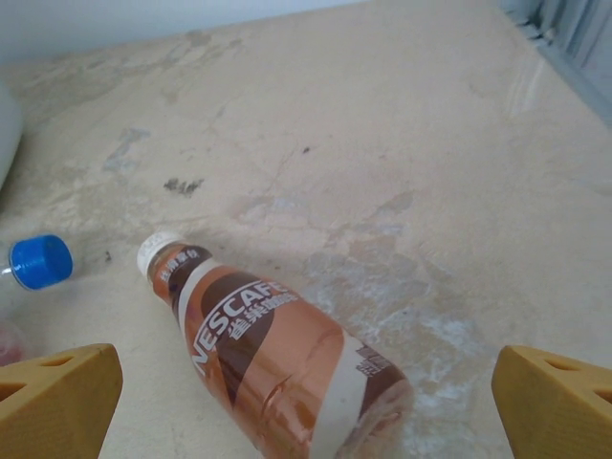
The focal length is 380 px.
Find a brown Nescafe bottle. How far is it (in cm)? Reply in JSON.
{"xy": [273, 367], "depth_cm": 13.6}
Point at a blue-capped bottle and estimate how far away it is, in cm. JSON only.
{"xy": [38, 261], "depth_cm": 21.3}
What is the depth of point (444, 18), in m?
0.39
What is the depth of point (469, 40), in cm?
36.1
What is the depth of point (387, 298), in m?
0.21
